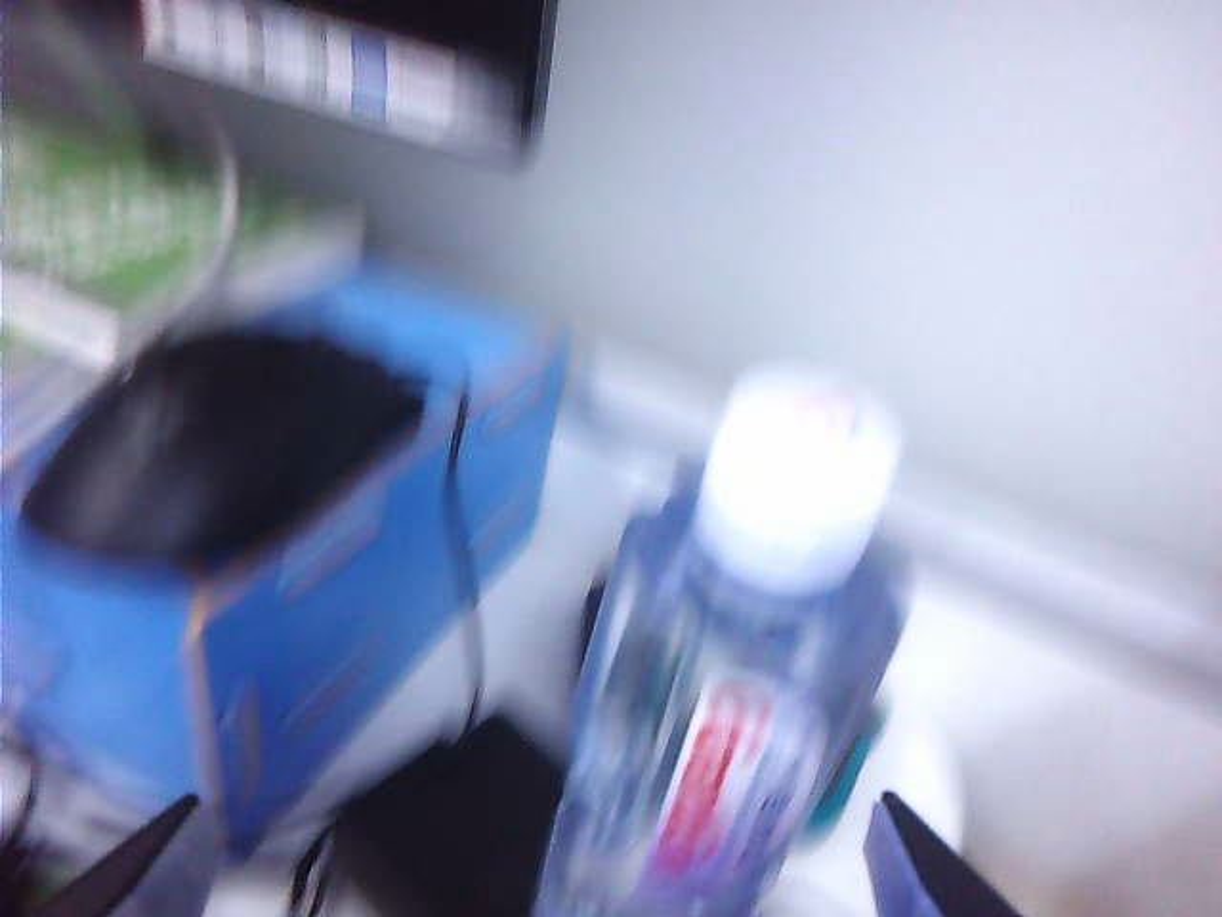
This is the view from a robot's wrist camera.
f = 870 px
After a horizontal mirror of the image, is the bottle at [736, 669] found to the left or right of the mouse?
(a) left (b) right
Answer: a
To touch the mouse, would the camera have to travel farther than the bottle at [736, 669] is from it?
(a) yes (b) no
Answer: a
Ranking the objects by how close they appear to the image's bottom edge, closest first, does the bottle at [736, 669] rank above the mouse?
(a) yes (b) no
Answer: a
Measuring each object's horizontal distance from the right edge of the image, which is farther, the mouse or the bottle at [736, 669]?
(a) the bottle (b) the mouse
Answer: b
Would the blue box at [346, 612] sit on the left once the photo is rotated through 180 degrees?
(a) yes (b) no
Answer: b
